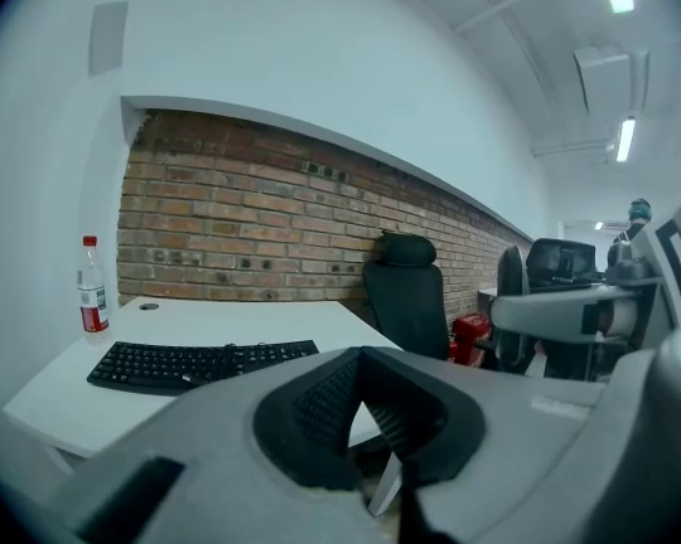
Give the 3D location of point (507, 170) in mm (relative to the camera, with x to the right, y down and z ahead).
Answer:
(1538, -922, 1246)

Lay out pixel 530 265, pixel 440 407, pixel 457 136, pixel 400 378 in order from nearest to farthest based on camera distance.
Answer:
1. pixel 440 407
2. pixel 400 378
3. pixel 530 265
4. pixel 457 136

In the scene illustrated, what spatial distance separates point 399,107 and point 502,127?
1.51 metres

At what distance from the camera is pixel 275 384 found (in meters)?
0.07

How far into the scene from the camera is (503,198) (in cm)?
123.8

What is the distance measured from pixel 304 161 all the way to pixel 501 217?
5.313ft

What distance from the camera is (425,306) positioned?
0.83 metres

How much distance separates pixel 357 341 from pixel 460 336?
1155 millimetres

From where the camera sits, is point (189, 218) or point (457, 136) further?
point (457, 136)

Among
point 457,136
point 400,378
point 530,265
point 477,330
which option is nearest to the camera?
point 400,378

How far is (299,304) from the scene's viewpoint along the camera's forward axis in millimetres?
765

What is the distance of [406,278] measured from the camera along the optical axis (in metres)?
0.82

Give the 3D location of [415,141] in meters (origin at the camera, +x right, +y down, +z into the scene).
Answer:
(0.346, -0.610, 0.736)

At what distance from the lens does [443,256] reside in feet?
3.76

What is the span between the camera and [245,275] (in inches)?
26.74

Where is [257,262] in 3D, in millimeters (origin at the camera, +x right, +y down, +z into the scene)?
(-311, -33, 693)

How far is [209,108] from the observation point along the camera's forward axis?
0.44 metres

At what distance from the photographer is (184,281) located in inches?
23.18

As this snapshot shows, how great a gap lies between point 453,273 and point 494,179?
2.812 ft

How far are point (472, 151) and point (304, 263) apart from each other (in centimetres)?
127.3

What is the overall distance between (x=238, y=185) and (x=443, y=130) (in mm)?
1065

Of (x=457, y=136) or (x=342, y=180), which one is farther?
(x=457, y=136)

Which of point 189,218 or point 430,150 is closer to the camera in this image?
point 189,218
